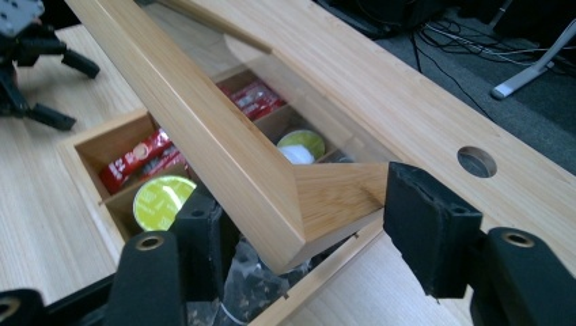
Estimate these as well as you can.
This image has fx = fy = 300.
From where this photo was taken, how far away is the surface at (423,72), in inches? 60.0
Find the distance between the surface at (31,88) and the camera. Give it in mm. 385
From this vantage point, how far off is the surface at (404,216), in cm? 8.4
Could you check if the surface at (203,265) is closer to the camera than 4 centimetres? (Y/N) N
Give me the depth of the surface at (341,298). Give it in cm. 26.9
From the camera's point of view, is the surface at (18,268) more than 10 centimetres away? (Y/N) Y
